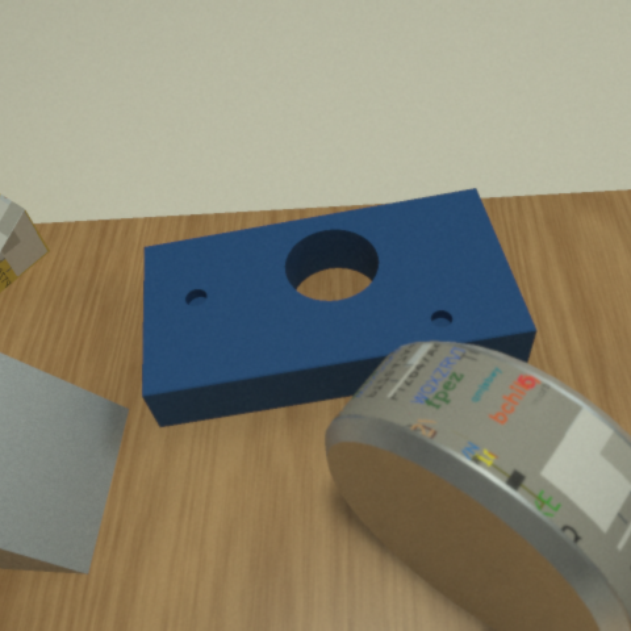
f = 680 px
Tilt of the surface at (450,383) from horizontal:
21°
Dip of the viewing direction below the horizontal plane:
53°
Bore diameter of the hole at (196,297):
0.3 inches
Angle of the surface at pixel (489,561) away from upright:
0°
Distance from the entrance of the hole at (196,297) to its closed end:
0.2 inches
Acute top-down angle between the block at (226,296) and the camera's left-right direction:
8°
